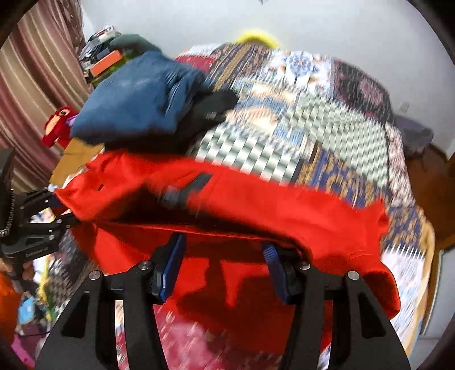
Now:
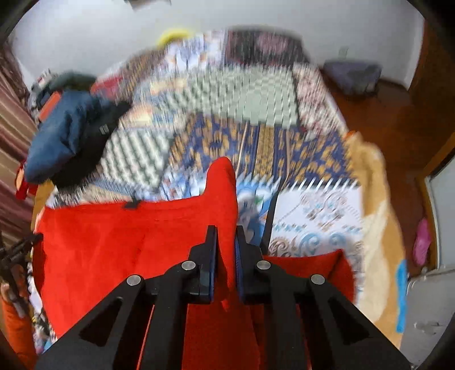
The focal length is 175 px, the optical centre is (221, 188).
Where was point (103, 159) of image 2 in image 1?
[202, 153]
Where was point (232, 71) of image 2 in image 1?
[339, 108]
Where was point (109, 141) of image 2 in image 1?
[213, 134]
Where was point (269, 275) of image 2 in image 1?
on the gripper
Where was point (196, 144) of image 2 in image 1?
[322, 180]
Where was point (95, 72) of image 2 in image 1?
[163, 46]
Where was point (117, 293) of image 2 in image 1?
on the gripper
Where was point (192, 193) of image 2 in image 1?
hidden
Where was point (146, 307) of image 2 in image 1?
on the gripper
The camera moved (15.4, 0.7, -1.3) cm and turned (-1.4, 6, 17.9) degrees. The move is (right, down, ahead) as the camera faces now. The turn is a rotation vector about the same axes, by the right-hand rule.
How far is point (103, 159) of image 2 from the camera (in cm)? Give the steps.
In image 1: (202, 153)
Lens distortion: too large to triangulate
Depth: about 28.8 cm
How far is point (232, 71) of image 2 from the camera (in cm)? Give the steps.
In image 1: (339, 108)
Lens distortion: too large to triangulate
Depth: about 37.0 cm
